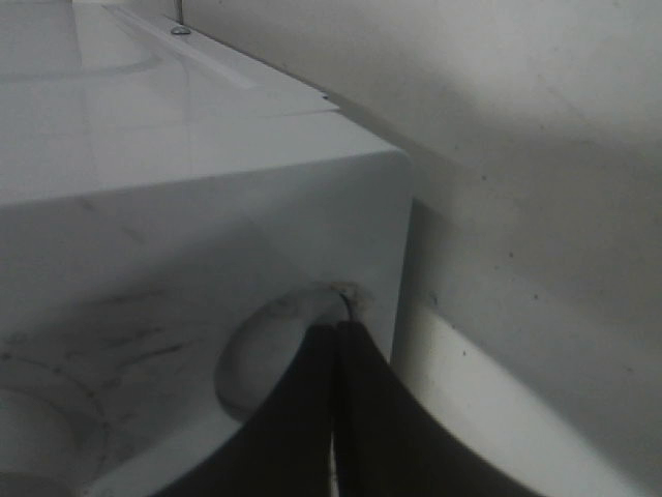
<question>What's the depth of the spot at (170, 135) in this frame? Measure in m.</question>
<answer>0.10</answer>
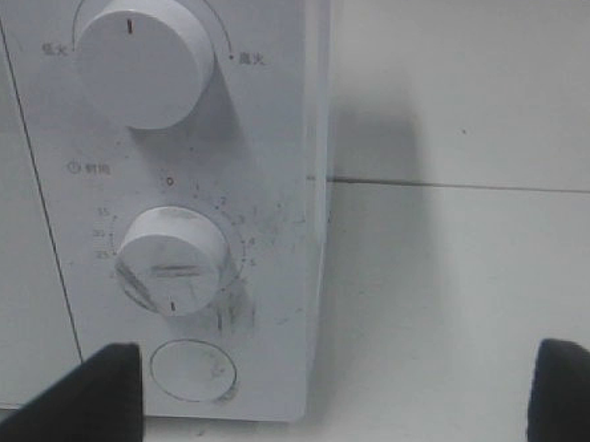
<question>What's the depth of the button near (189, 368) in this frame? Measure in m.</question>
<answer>0.28</answer>
